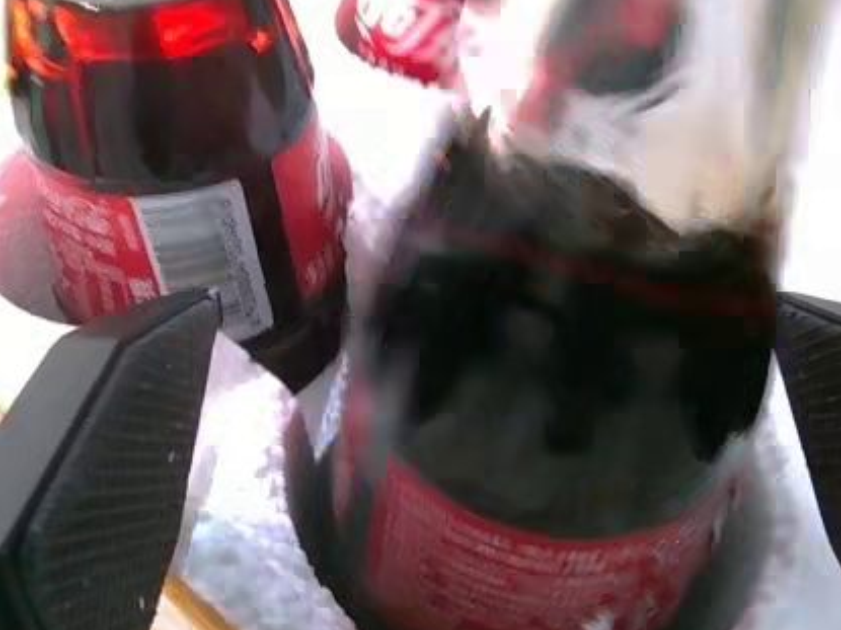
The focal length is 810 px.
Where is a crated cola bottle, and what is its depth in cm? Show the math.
Position in the image: (191, 171)
Opposite edges: (22, 137), (310, 69)
Span in the image = √((310 − 22)² + (137 − 69)²) = 296 px
Physical span ≈ 4.6 cm
Depth = focal length × physical span ÷ span in the image = 810 × 4.6 ÷ 296 = 12.6 cm
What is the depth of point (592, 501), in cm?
8.3
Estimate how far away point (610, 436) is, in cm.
8.1
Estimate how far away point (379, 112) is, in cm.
17.8
